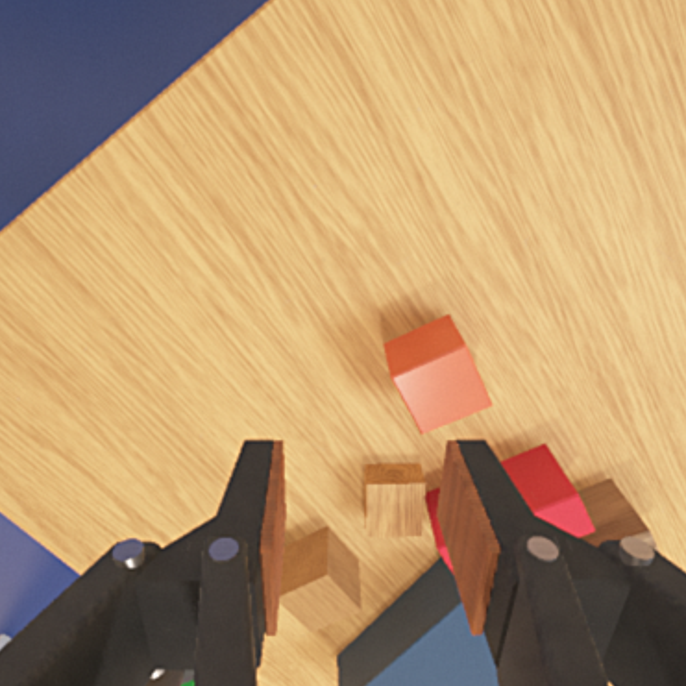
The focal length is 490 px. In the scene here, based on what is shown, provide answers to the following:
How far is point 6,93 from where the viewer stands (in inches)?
33.45

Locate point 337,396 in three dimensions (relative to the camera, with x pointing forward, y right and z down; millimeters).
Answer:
(333, -5, 36)

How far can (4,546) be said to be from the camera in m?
1.319

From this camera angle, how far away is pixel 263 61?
0.248 meters

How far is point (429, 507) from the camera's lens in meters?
0.355

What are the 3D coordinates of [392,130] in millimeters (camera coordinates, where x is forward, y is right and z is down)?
(263, 26, -112)

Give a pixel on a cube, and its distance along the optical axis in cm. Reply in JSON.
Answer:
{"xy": [435, 374], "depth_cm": 27.6}

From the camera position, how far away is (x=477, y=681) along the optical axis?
395mm

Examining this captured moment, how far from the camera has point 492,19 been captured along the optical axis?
0.243 metres

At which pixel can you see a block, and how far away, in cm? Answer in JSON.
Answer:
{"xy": [394, 500], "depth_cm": 34.5}

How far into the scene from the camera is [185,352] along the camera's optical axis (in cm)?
31.6

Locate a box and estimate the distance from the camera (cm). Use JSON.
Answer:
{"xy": [420, 666], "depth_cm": 38.6}

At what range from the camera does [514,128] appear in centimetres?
26.5
